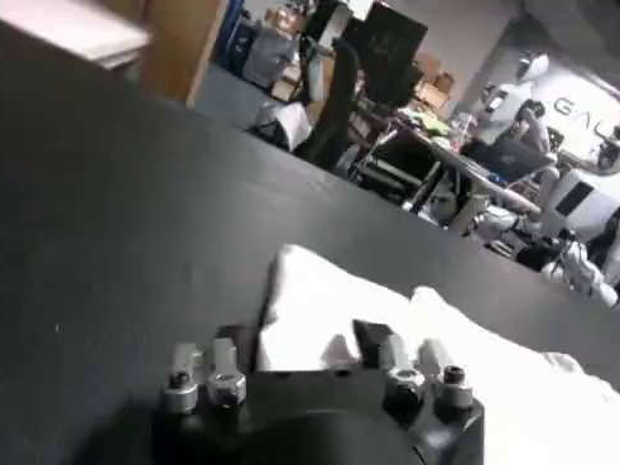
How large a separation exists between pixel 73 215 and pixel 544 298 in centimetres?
58.1

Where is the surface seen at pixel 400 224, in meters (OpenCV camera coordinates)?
(0.119, -0.011, 0.558)

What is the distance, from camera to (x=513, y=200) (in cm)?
171.4

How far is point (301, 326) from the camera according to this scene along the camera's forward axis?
239mm

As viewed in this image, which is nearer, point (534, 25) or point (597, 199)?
point (597, 199)

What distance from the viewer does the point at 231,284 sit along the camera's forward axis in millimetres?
267

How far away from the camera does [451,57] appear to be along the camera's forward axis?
647.0cm

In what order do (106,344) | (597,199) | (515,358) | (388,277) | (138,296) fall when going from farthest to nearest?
(597,199) → (388,277) → (515,358) → (138,296) → (106,344)

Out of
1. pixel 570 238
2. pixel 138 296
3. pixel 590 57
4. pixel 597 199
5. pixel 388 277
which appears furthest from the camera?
pixel 590 57

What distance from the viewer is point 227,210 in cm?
35.3

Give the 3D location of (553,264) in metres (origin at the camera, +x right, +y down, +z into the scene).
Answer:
(0.990, 0.131, 1.755)

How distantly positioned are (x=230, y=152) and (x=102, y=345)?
13.12 inches

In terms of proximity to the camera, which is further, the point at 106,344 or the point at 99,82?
the point at 99,82

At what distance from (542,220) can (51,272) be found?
7.186 ft

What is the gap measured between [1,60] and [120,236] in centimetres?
28.7

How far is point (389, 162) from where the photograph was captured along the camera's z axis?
4.180 m

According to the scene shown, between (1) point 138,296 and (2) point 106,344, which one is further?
(1) point 138,296

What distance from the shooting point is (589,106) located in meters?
6.107

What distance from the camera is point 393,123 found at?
228.9cm

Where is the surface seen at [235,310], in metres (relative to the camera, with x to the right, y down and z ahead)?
(-0.045, 0.047, 0.248)

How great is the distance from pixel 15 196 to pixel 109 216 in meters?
0.053

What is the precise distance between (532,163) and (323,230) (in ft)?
5.913

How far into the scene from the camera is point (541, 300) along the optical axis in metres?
0.568
